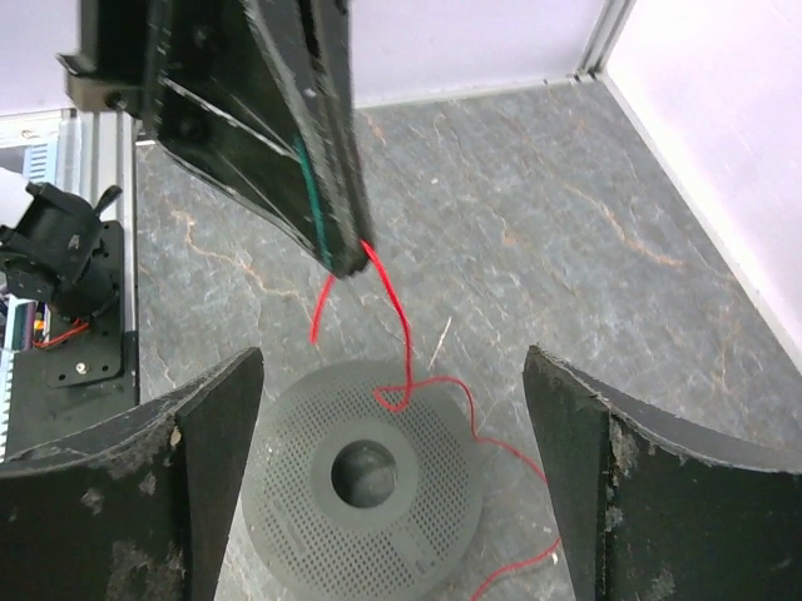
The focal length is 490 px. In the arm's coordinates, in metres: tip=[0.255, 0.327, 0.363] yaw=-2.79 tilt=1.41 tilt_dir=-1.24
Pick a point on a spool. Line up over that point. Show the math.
Spool: pixel (364, 482)
Spot straight below the gripper: (363, 512)
Error right in the picture ~ 0.000 m
Error up in the picture ~ 0.026 m
Picture right, in the arm's axes = (cos(yaw), sin(yaw)) = (cos(-2.79), sin(-2.79)) = (-0.939, -0.344)
Picture up, in the arm's axes = (-sin(yaw), cos(yaw)) = (0.344, -0.939)
Move = error right * picture right + error up * picture up = 0.000 * (-0.939, -0.344) + 0.026 * (0.344, -0.939) = (0.009, -0.024) m
New position = tip + move = (0.255, 0.327) + (0.009, -0.024) = (0.264, 0.303) m
Distance to move = sqrt(0.009**2 + (-0.024)**2) = 0.026 m
Lined up already (within 0.02 m)? 0.026 >= 0.02, so no
